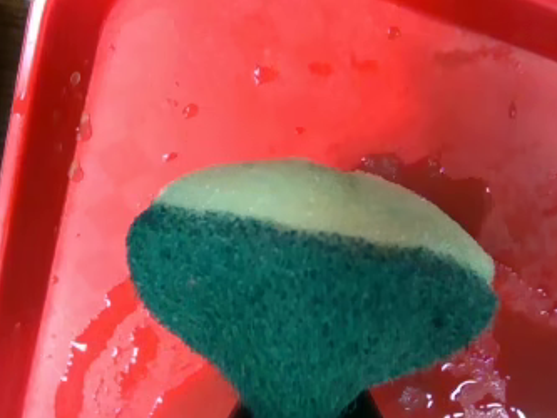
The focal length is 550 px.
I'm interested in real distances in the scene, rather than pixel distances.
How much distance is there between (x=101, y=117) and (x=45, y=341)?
7.4cm

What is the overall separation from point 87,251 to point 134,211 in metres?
0.019

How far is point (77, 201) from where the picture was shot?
161mm

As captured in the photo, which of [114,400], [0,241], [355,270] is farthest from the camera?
[114,400]

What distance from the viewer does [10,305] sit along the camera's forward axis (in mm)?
160

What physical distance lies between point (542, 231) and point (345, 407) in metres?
0.127

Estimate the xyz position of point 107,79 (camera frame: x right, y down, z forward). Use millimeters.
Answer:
(-46, -36, 151)

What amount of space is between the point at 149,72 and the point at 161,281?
92 mm

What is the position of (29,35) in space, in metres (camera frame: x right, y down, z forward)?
(-0.060, -0.042, 0.134)

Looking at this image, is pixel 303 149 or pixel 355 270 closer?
pixel 355 270

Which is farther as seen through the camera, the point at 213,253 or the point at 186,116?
the point at 186,116

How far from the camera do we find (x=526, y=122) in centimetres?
16.3

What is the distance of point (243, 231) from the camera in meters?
0.072

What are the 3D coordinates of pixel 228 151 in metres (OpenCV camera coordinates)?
(-0.014, -0.017, 0.160)

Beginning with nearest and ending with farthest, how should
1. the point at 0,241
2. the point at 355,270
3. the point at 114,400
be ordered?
the point at 355,270 → the point at 0,241 → the point at 114,400

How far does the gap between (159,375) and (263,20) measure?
0.383 ft

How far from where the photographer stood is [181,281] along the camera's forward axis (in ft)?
0.242

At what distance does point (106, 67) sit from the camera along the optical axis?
0.493 feet

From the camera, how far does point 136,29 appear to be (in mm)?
148

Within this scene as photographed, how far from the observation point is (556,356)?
0.625ft

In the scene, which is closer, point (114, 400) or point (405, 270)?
point (405, 270)

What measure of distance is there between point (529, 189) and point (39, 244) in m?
0.150

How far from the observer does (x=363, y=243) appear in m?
0.071
